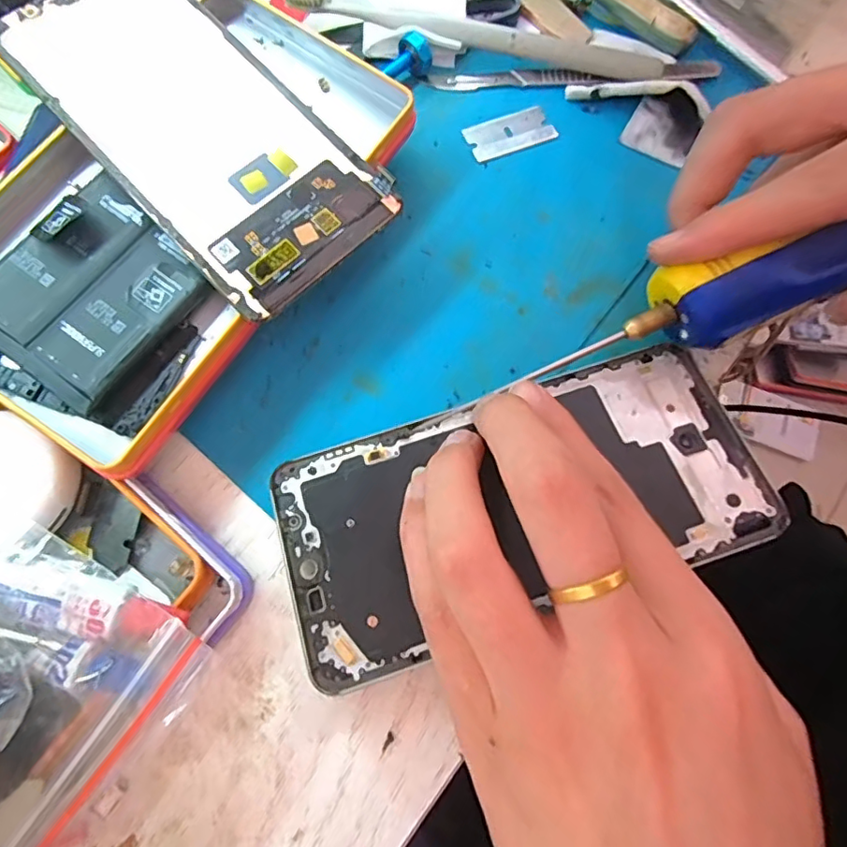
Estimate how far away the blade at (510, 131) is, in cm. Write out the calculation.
Endpoints: (472, 153), (554, 126)
Physical span ≈ 3.8 cm
Span in pixels = √((554 − 472)² + (153 − 126)²) = 86 px
Focal length ≈ 540 px
Distance from the camera = focal length × physical span ÷ span in pixels = 540 × 3.8 ÷ 86 = 23.9 cm
